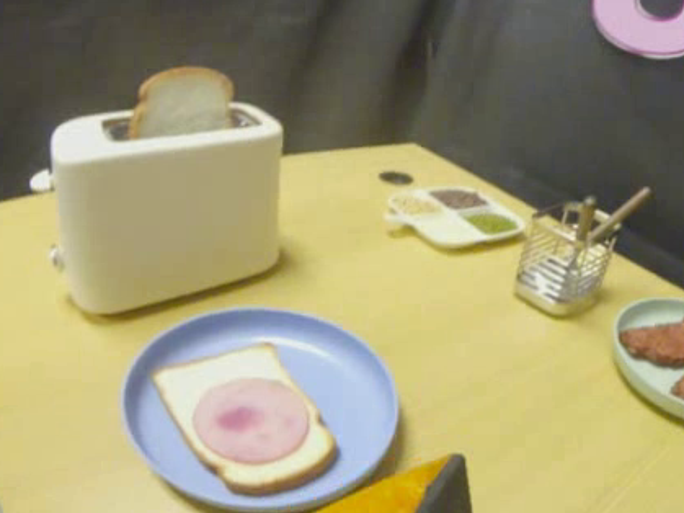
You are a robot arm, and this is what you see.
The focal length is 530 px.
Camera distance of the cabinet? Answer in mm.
I don't see the cabinet anywhere in the frame.
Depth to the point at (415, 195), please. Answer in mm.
771 millimetres
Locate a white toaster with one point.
(167, 206)
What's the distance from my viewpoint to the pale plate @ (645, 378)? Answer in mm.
395 millimetres
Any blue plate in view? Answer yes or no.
yes
